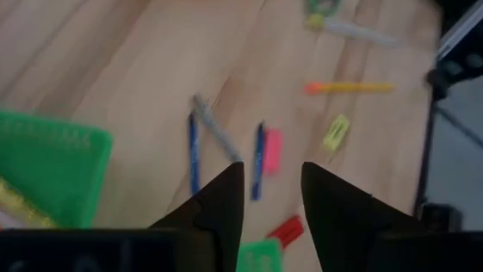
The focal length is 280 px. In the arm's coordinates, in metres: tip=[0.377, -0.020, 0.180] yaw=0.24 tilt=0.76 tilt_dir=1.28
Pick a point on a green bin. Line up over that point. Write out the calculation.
Green bin: at (33, 164)
Where the gripper would land: (178, 197)
Gap right in the image ≈ -0.120 m
Gap up in the image ≈ 0.022 m
Image right, in the arm's axes = (cos(yaw), sin(yaw)) = (cos(0.24), sin(0.24)) = (0.971, 0.238)
Image up, in the arm's axes = (-sin(yaw), cos(yaw)) = (-0.238, 0.971)
Move = gap right × image right + gap up × image up = -0.120 × (0.971, 0.238) + 0.022 × (-0.238, 0.971) = (-0.122, -0.007) m
New position = tip + move = (0.377, -0.020) + (-0.122, -0.007) = (0.255, -0.027) m
Length of the move = √((-0.122)² + (-0.007)²) = 0.122 m
Lined up to begin with (within 0.02 m)? 0.122 ≥ 0.02, so no
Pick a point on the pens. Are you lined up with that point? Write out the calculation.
Pens: at (219, 134)
Where the gripper would land: (178, 197)
Gap right in the image ≈ 0.038 m
Gap up in the image ≈ 0.066 m
Image right, in the arm's axes = (cos(yaw), sin(yaw)) = (cos(0.24), sin(0.24)) = (0.971, 0.238)
Image up, in the arm's axes = (-sin(yaw), cos(yaw)) = (-0.238, 0.971)
Move = gap right × image right + gap up × image up = 0.038 × (0.971, 0.238) + 0.066 × (-0.238, 0.971) = (0.021, 0.073) m
New position = tip + move = (0.377, -0.020) + (0.021, 0.073) = (0.398, 0.053) m
Length of the move = √(0.021² + 0.073²) = 0.076 m
Lined up (within 0.02 m)? 0.076 ≥ 0.02, so no
